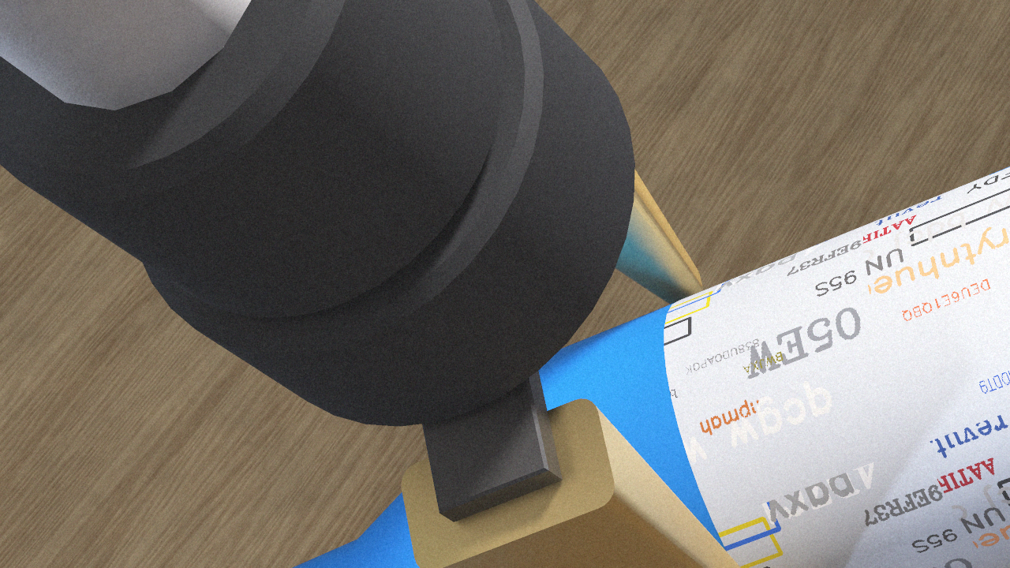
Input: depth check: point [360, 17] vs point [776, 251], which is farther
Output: Point [776, 251] is the farther one.
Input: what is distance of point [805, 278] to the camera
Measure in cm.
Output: The camera is 53.2 cm from point [805, 278].
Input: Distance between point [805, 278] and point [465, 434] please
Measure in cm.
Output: It's about 12.6 cm.
